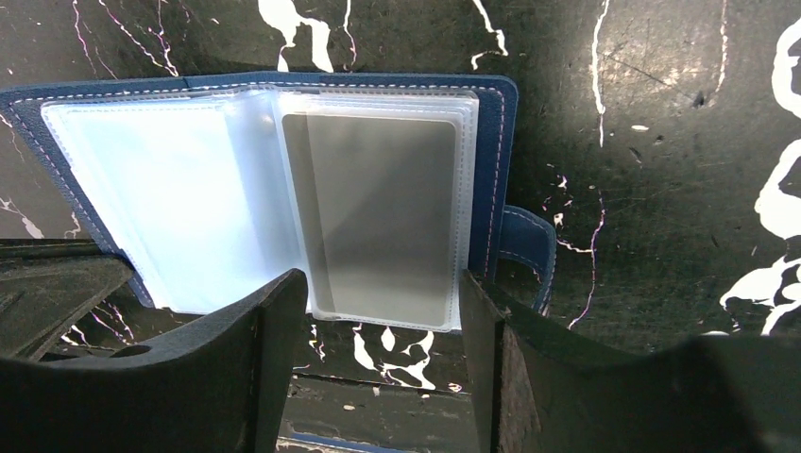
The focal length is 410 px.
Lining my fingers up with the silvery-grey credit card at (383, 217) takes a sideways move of 2 mm right.
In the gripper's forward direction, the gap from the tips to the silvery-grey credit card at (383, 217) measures 10 mm.
